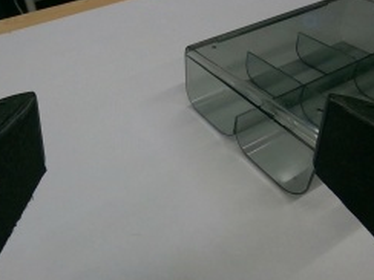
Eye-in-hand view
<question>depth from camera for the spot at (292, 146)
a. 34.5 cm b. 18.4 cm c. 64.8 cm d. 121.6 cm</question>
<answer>b. 18.4 cm</answer>
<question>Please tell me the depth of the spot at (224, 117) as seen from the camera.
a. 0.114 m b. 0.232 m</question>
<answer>b. 0.232 m</answer>
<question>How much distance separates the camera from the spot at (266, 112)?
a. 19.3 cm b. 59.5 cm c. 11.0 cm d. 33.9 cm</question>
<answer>a. 19.3 cm</answer>
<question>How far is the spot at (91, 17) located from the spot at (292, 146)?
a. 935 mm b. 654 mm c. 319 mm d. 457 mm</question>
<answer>c. 319 mm</answer>
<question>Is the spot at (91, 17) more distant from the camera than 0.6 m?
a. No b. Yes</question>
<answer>a. No</answer>
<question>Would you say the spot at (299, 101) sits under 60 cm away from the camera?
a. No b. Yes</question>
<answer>b. Yes</answer>
